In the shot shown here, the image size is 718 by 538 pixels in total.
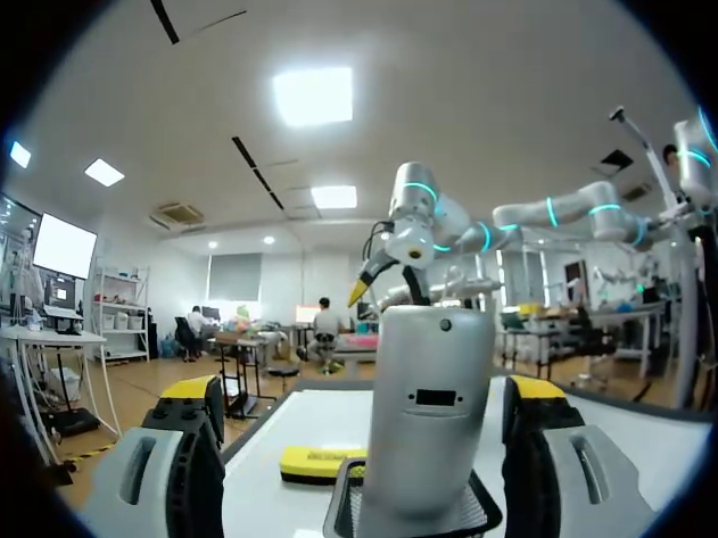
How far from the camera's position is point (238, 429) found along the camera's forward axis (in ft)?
4.898

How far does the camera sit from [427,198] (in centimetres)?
47.6

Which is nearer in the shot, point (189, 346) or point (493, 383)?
point (493, 383)

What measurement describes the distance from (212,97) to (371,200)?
8.615 feet

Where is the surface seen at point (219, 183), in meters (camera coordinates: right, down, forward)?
(-1.854, -1.139, 2.662)

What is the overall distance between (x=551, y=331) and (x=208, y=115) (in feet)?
12.032

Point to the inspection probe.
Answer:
[429,418]

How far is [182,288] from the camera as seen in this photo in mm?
4265

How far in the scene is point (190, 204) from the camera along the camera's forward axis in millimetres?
3001

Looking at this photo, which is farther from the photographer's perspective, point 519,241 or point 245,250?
point 245,250

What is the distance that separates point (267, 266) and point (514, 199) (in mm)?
4857

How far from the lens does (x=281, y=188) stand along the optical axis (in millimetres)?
3021

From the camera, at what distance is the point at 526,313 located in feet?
12.450

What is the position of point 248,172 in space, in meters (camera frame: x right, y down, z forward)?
(-1.341, -1.179, 2.542)

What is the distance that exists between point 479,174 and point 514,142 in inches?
29.17

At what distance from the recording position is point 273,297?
473.7cm

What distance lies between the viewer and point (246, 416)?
1.761m

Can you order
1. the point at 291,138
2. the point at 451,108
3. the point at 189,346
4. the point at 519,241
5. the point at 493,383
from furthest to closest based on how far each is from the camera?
the point at 189,346, the point at 291,138, the point at 451,108, the point at 519,241, the point at 493,383
